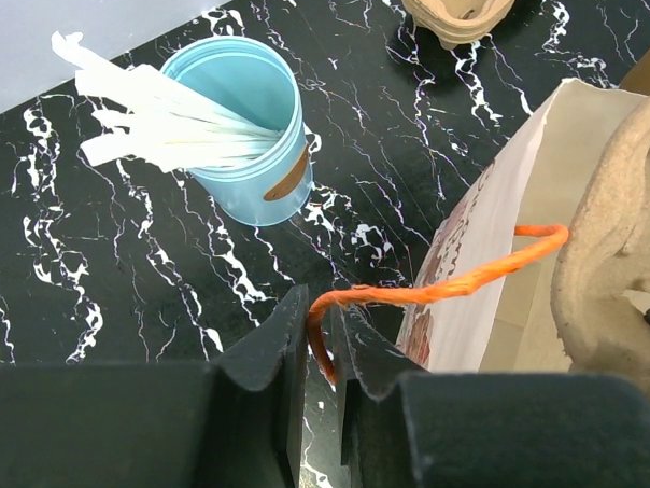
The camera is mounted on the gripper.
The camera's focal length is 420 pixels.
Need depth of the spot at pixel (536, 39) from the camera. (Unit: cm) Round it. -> ~47 cm
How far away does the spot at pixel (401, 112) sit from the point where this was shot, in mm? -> ~455 mm
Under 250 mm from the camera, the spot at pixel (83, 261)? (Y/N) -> N
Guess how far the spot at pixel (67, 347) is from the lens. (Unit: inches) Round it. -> ~16 in
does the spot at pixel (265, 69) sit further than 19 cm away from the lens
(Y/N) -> Y
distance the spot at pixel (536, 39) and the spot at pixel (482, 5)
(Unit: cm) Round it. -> ~8 cm
